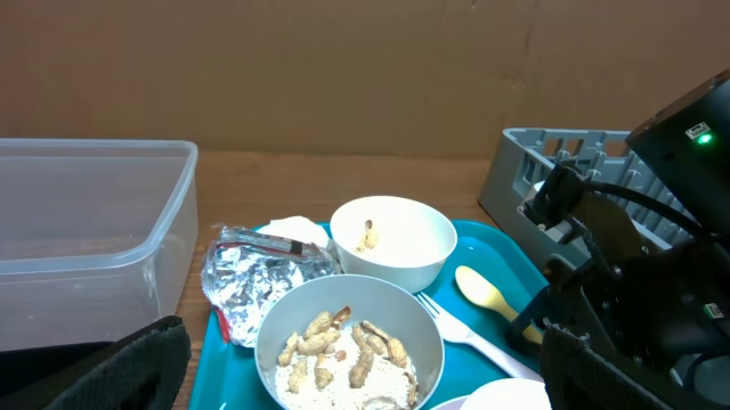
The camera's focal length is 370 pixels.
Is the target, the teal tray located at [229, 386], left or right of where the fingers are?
left
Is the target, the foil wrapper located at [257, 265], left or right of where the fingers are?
left
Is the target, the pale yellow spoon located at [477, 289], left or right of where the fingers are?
right
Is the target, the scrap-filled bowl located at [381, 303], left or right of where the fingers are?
right
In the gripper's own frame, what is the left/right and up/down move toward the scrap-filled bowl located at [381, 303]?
right: 1.2 cm, then down: 12.0 cm
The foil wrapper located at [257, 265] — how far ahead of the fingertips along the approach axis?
16.9 cm
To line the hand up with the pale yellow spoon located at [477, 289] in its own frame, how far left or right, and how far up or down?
right: 10.3 cm, then down: 14.6 cm
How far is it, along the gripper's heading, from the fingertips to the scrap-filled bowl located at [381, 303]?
15.2 cm
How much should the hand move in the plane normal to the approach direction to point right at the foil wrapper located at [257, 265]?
left: 8.5 cm, then down: 9.8 cm
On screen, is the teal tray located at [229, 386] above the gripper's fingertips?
no
